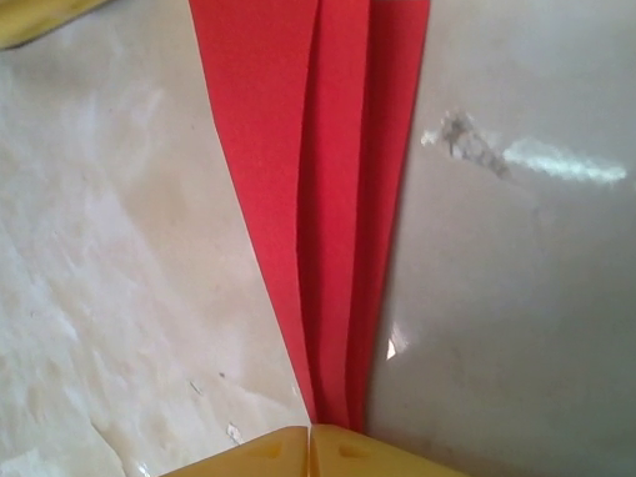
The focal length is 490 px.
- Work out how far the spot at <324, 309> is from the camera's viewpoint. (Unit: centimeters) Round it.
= 9
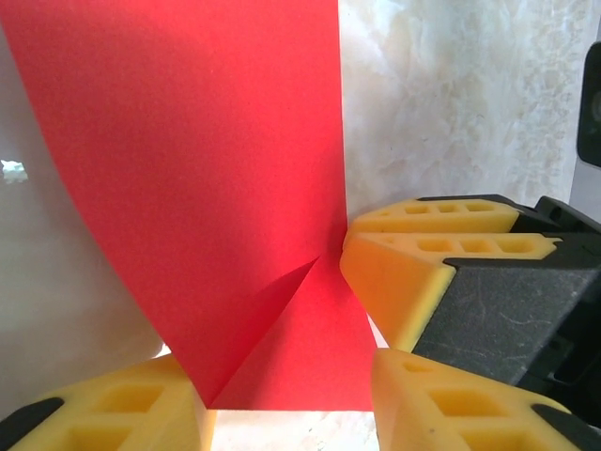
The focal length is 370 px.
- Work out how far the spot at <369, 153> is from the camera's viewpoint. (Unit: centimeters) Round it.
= 15
